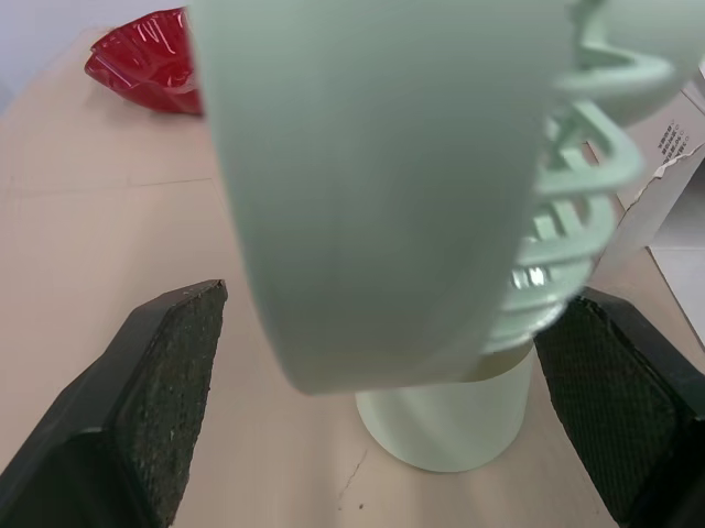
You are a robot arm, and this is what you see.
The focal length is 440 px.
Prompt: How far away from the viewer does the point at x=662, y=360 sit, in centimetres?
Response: The camera is 6.4 cm from the point at x=662, y=360.

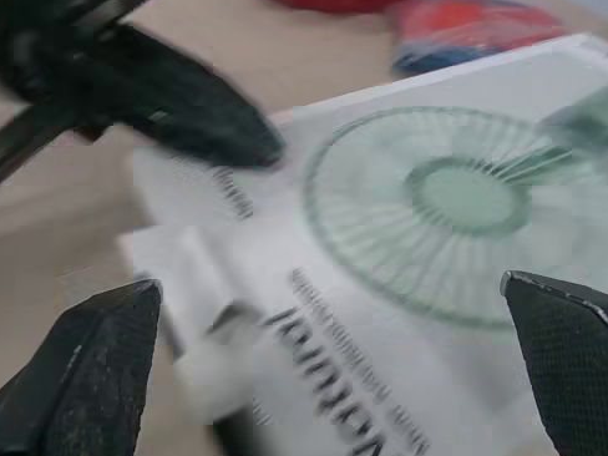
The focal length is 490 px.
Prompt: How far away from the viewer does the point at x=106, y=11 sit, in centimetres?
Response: The camera is 17.4 cm from the point at x=106, y=11.

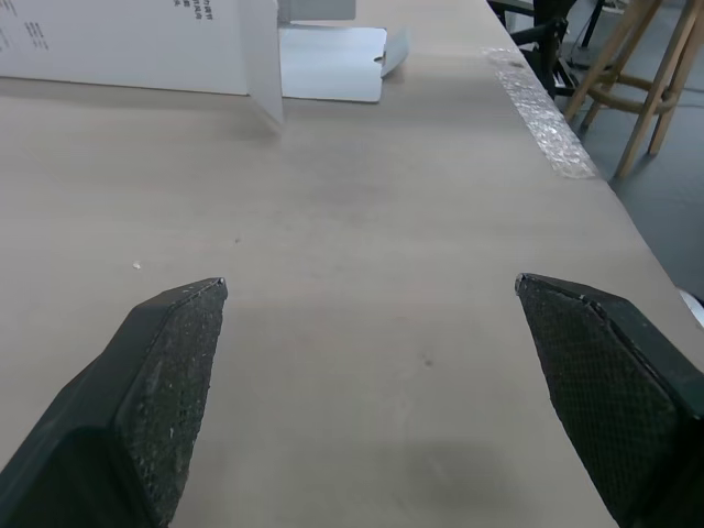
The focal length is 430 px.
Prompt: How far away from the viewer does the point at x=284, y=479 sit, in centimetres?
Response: The camera is 10.6 cm from the point at x=284, y=479.

